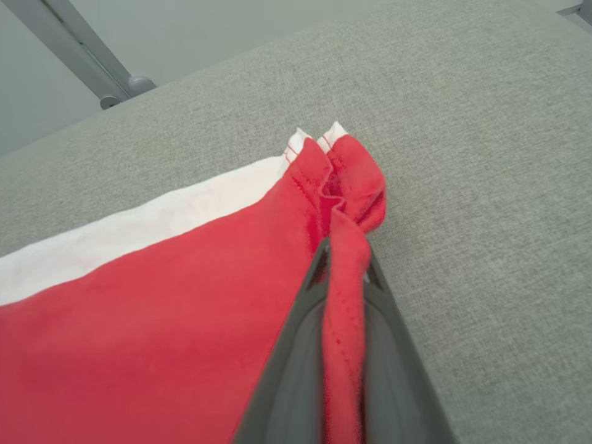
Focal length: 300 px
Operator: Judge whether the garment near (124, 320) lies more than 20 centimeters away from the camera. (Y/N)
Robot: N
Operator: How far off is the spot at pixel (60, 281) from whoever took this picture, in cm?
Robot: 16.3
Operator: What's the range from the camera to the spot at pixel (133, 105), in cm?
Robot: 27.2
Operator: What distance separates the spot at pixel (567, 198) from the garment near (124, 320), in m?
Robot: 0.204
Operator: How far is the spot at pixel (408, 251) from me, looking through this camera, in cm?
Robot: 13.2
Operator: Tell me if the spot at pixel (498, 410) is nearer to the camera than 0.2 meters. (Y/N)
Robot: Y
